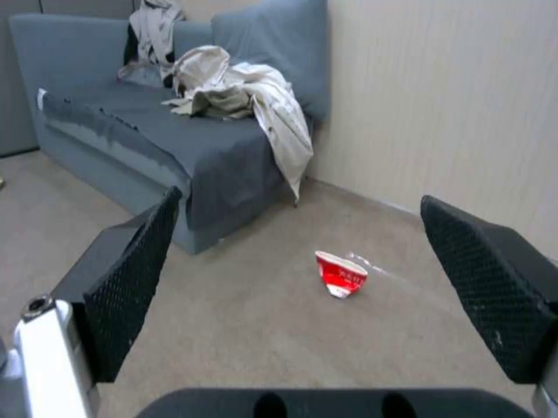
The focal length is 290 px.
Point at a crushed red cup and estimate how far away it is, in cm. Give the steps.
Position in the image: (343, 277)
Endpoints: (319, 270), (363, 285)
Span in pixels = sqrt((363 - 319)^2 + (285 - 270)^2) = 46 px
Physical span ≈ 13.0 cm
Depth = focal length * physical span / span in pixels = 290 * 13.0 / 46 = 82.0 cm
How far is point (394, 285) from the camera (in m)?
0.880
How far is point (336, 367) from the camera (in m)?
0.652
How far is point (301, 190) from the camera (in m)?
1.388
